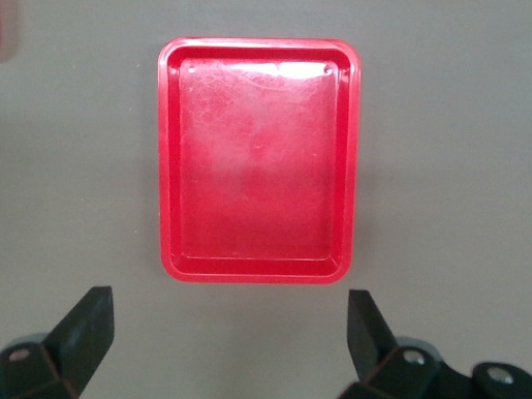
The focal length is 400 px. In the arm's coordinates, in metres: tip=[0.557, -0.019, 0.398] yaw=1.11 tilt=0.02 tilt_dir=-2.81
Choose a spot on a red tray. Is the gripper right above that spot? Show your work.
Red tray: pixel (258, 162)
Spot straight below the gripper: (254, 165)
Error right in the image ~ 0.007 m
Error up in the image ~ 0.004 m
Image right, in the arm's axes = (cos(yaw), sin(yaw)) = (cos(1.11), sin(1.11)) = (0.445, 0.896)
Image up, in the arm's axes = (-sin(yaw), cos(yaw)) = (-0.896, 0.445)
Move = error right * image right + error up * image up = 0.007 * (0.445, 0.896) + 0.004 * (-0.896, 0.445) = (0.000, 0.008) m
Goal = tip + move = (0.557, -0.019) + (0.000, 0.008) = (0.557, -0.011) m
Distance to move = sqrt(0.000**2 + 0.008**2) = 0.008 m
Lined up (within 0.02 m)? 0.008 < 0.02, so yes
